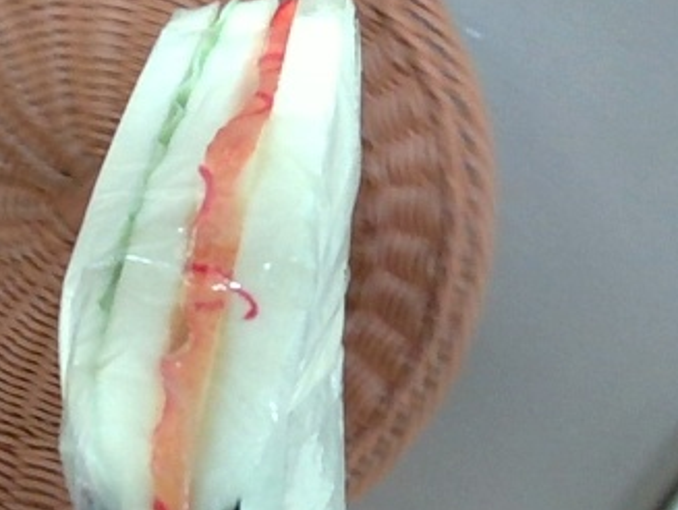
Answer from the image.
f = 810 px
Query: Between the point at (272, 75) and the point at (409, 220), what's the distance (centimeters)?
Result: about 15.0 centimeters
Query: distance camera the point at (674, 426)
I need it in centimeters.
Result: about 38.5 centimeters
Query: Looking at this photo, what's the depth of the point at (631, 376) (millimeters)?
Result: about 377 millimeters
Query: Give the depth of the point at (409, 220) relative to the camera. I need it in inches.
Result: about 12.4 inches
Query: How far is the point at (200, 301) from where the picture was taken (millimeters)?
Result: about 143 millimeters
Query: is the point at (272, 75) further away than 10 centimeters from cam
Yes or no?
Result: yes
